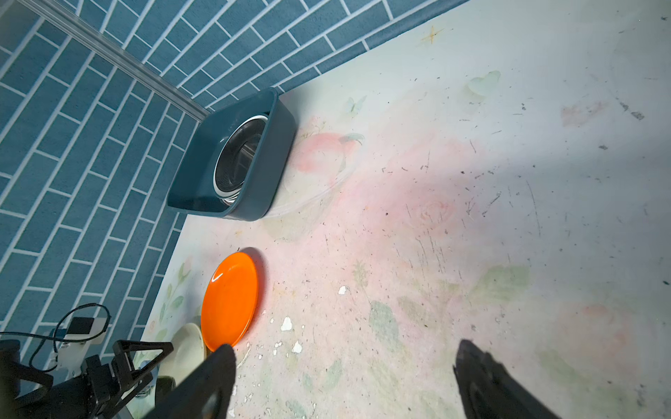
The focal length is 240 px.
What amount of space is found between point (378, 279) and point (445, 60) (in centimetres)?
29.6

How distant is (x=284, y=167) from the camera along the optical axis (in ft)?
1.526

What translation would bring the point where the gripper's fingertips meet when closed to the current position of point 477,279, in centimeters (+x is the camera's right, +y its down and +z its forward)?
(12.9, 0.3, 12.7)

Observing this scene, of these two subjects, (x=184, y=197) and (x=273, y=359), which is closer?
(x=273, y=359)

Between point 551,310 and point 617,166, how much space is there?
0.408 ft

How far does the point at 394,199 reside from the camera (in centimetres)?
30.2

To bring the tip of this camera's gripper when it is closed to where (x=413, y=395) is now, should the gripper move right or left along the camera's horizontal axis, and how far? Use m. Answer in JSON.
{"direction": "right", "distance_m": 0.068}

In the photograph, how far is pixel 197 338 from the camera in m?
0.433

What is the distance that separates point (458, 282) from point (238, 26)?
1.905 feet

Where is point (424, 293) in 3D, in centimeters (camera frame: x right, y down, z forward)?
(8.6, 7.2, 24.5)

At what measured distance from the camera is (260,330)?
1.174ft

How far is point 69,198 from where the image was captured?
529 mm

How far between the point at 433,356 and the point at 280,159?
36.8 centimetres

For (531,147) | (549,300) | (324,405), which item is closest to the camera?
(549,300)

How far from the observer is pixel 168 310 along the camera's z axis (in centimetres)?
54.5

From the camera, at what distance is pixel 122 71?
0.606 metres

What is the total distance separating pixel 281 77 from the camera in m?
0.570

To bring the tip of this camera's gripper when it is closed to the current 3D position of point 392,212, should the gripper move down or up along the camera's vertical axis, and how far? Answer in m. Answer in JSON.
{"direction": "up", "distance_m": 0.058}

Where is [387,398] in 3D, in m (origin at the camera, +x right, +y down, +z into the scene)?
(0.045, 0.165, 0.232)

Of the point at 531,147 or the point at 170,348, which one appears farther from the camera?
the point at 170,348

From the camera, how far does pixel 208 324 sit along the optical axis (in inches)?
16.24

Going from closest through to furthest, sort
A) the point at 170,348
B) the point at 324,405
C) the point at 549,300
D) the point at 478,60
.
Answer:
the point at 549,300 < the point at 324,405 < the point at 478,60 < the point at 170,348

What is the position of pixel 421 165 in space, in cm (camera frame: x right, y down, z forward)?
(10.1, -6.3, 29.6)

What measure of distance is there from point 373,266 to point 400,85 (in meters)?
0.262

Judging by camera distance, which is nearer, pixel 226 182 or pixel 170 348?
pixel 170 348

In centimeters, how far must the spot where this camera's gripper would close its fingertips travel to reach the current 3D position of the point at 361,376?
19.2

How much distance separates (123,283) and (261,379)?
522 millimetres
